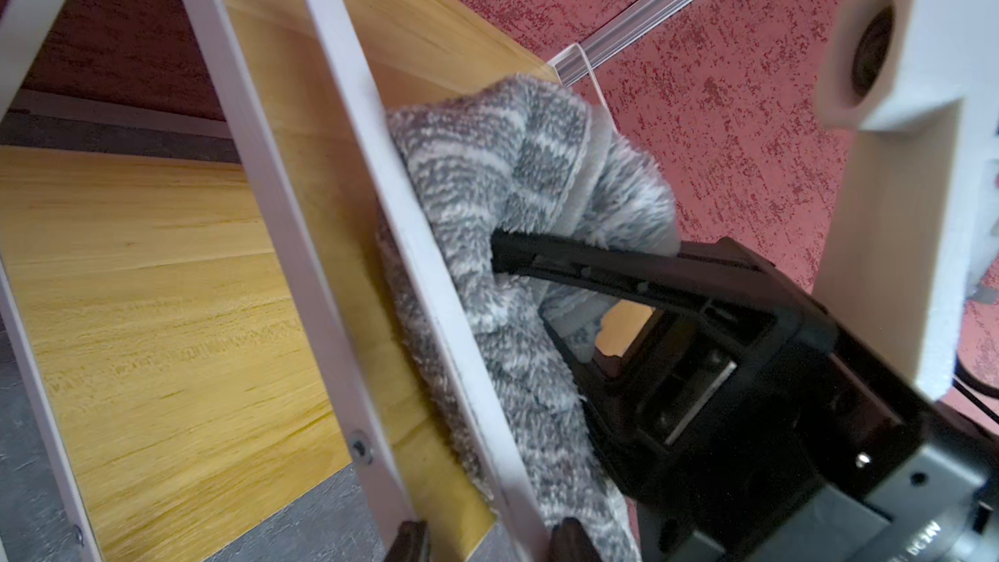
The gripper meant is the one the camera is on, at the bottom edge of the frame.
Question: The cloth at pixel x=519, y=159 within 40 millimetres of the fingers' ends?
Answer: no

